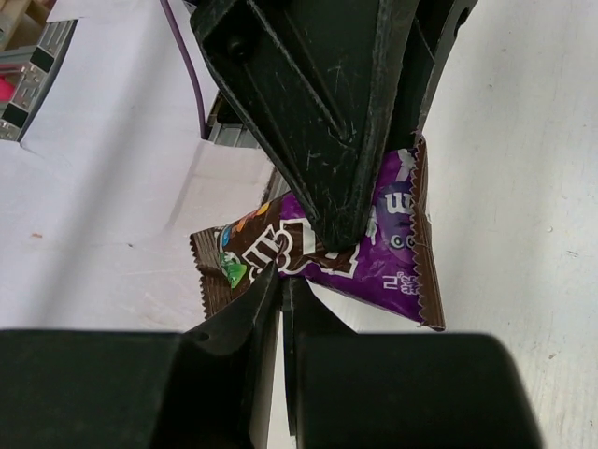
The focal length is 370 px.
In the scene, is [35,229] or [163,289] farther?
[35,229]

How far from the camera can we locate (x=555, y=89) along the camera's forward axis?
0.884ft

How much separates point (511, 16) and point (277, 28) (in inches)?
11.63

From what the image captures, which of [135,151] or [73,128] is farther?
[73,128]

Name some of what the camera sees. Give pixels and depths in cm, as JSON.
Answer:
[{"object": "purple candy packet", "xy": [397, 253], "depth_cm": 10.7}]

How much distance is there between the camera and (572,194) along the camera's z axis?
9.62 inches

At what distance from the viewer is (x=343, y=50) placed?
101mm

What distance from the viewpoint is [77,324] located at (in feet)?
1.33

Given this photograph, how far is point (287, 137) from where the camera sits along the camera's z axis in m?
0.12

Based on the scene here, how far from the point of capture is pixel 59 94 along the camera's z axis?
58.7 centimetres

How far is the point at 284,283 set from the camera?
0.12 metres

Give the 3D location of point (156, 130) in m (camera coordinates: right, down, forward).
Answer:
(-0.179, -0.125, 0.455)

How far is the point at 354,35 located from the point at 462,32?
279 mm

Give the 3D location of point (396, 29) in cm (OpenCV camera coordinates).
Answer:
(2.5, -5.2, 9.4)

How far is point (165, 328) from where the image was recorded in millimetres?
347

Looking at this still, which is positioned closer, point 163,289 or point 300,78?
point 300,78

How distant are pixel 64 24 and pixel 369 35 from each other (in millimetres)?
776

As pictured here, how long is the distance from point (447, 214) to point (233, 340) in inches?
9.44
